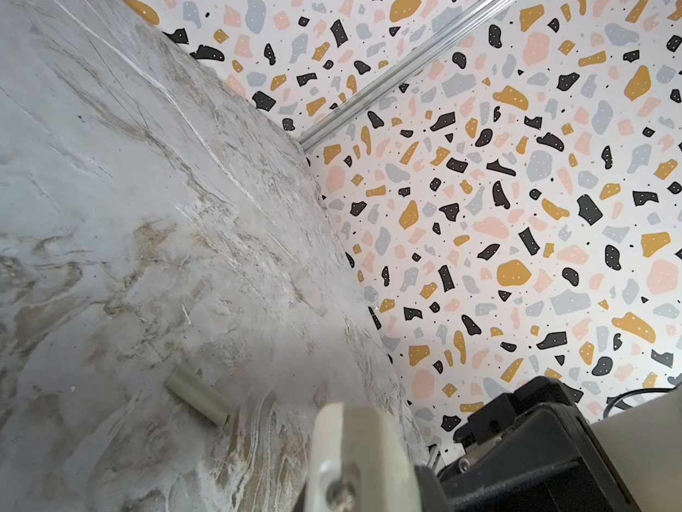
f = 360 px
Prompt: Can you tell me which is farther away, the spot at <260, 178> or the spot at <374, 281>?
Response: The spot at <374, 281>.

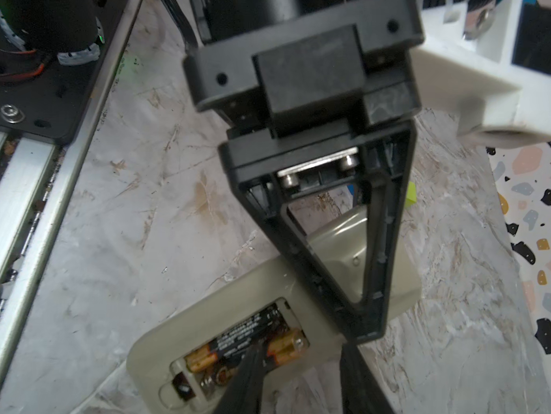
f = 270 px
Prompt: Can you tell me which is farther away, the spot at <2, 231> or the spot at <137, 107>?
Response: The spot at <137, 107>.

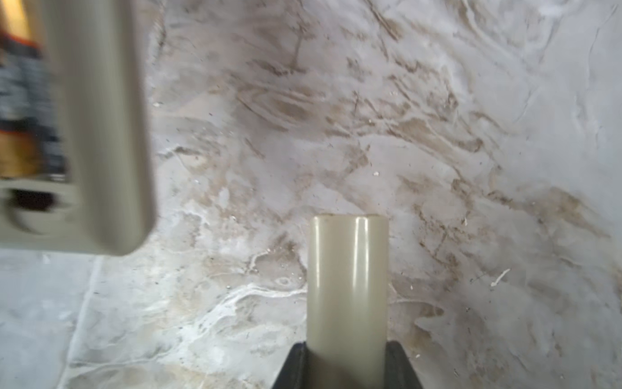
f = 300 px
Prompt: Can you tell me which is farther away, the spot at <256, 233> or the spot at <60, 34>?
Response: The spot at <256, 233>.

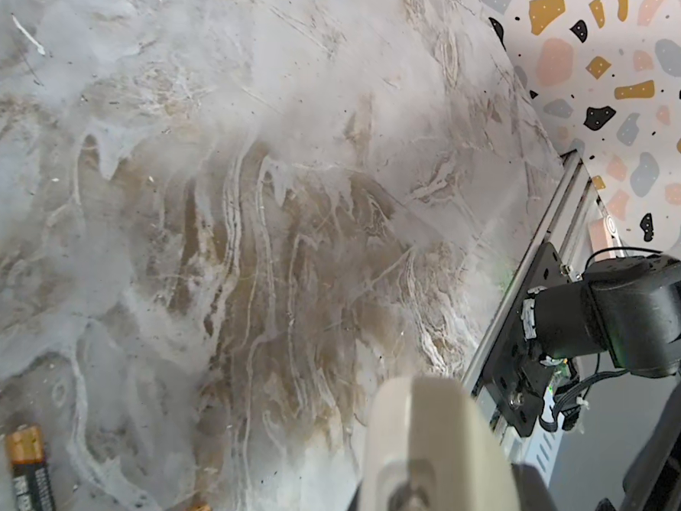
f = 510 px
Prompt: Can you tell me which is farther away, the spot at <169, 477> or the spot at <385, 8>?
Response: The spot at <385, 8>.

